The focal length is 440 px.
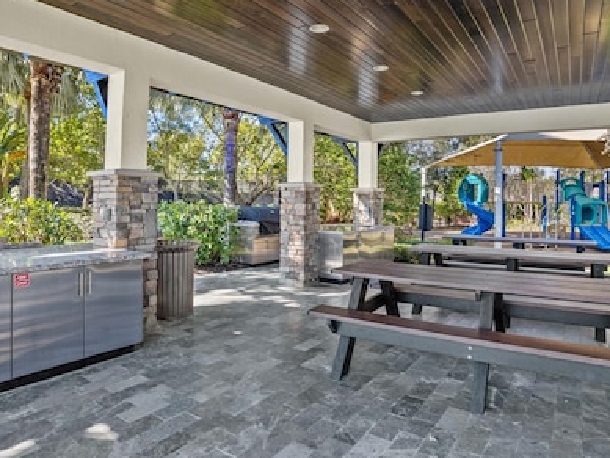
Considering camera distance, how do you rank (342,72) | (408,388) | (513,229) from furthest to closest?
(513,229) > (342,72) > (408,388)

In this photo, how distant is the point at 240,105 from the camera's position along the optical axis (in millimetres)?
5470

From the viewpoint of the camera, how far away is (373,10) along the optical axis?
11.1 ft

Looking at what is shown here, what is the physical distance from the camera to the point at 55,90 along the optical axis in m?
7.38

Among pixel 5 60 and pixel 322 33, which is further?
pixel 5 60

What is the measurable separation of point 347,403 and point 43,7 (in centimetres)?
383

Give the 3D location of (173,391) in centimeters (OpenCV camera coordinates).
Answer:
(-93, 112, 321)

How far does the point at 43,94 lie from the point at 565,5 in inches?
291

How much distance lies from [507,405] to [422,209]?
8.87m

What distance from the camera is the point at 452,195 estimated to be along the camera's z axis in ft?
60.2

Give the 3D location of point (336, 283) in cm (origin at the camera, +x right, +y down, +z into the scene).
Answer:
(49, 82, 704)

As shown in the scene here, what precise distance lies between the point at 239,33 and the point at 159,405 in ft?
10.3

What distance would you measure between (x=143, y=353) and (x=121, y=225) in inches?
46.3

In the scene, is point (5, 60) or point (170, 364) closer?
point (170, 364)

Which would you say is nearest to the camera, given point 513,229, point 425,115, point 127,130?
point 127,130

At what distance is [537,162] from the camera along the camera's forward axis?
1022 centimetres

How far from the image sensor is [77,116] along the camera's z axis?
11422mm

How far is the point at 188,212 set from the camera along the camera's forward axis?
817 cm

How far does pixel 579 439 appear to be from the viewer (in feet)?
8.87

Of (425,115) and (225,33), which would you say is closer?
(225,33)

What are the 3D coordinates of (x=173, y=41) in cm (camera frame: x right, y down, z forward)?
(-131, -187, 420)

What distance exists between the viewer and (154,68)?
4.30 metres

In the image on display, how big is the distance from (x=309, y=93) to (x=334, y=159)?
6.46m
